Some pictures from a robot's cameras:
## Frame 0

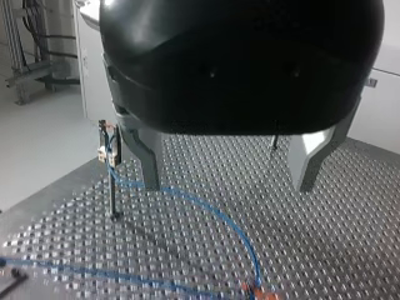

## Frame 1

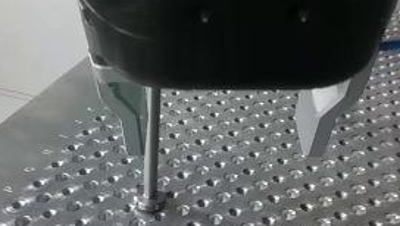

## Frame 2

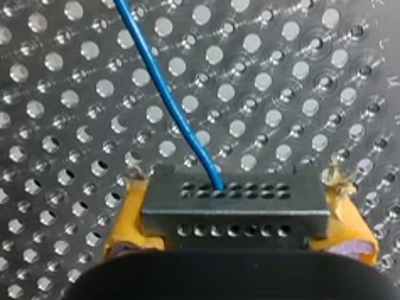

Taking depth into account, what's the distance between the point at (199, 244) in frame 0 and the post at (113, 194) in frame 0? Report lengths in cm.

approximately 15 cm

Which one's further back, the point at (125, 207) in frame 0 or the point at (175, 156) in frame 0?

the point at (175, 156) in frame 0

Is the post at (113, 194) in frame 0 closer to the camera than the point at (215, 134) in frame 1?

no

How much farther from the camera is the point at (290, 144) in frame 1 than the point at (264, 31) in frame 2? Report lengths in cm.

8 cm

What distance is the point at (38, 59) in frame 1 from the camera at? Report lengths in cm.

approximately 152 cm

